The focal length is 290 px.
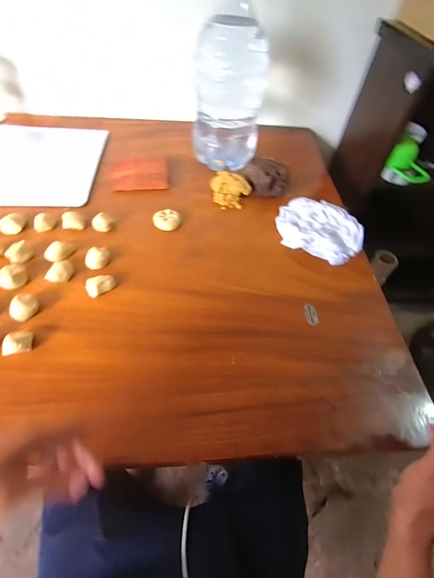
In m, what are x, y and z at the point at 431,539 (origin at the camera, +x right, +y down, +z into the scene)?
(0.224, 0.262, 0.301)

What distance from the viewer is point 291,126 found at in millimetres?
922

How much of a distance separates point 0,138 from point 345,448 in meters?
1.109

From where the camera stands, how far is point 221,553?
46.2 cm

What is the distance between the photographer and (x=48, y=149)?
2.861ft

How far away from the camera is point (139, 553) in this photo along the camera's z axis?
455mm

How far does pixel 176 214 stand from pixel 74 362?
0.355 metres

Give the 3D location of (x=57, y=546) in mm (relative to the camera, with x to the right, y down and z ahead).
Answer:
(-256, 414, 464)

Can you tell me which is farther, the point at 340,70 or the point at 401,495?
the point at 340,70

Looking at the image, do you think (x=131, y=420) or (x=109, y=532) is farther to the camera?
(x=109, y=532)

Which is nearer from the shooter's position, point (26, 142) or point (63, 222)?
point (63, 222)

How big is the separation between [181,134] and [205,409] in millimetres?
784

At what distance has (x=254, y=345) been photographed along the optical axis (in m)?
0.468

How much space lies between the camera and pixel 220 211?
66.8 centimetres

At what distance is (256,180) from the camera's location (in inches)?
27.11

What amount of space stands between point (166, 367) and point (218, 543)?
0.304m

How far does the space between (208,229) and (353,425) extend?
45.0 centimetres

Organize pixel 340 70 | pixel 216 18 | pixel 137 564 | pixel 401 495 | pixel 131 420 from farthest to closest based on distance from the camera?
1. pixel 340 70
2. pixel 216 18
3. pixel 137 564
4. pixel 131 420
5. pixel 401 495

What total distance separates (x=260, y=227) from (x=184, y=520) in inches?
22.60

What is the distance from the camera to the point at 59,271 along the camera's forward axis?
1.680 feet

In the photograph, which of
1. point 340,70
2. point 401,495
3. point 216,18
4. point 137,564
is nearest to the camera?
point 401,495

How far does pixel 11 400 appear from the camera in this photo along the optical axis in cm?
40.7

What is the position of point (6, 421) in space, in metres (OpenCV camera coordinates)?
(-0.287, 0.181, 0.394)
